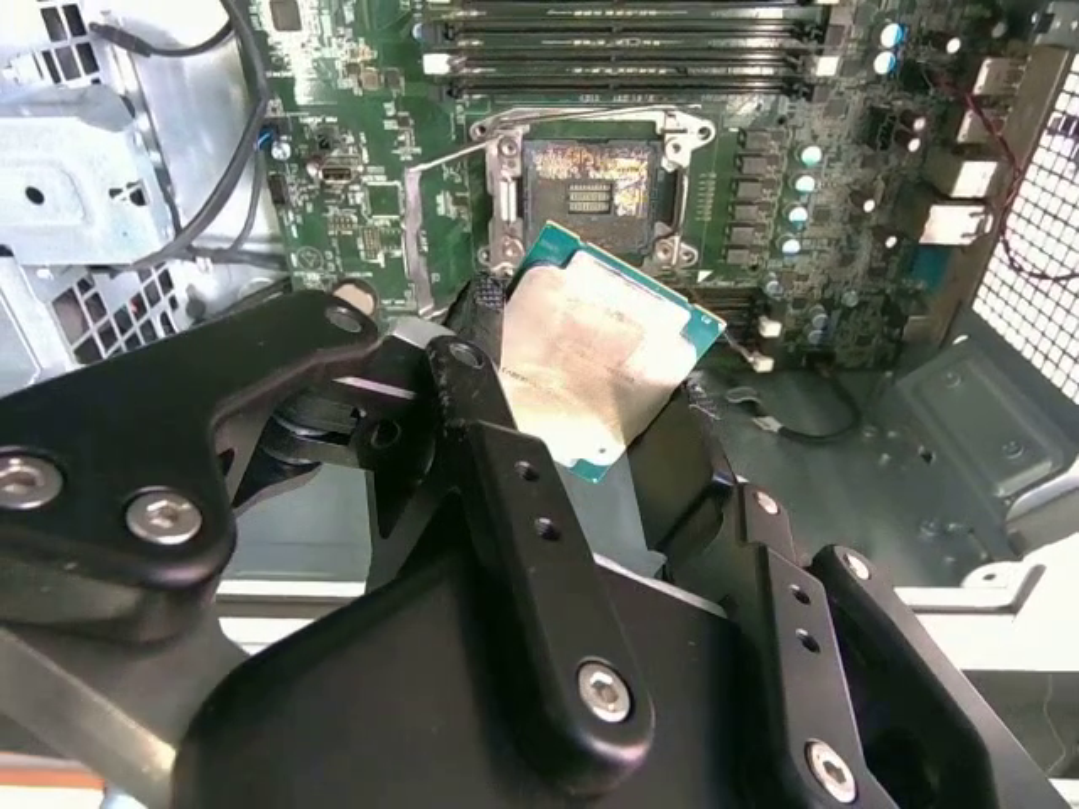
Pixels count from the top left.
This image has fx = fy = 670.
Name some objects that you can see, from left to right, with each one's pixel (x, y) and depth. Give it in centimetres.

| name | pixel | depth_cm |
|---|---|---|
| black cable | [115, 36] | 26.8 |
| black cable | [252, 258] | 33.2 |
| green computer motherboard | [808, 176] | 28.3 |
| black cable | [855, 413] | 31.2 |

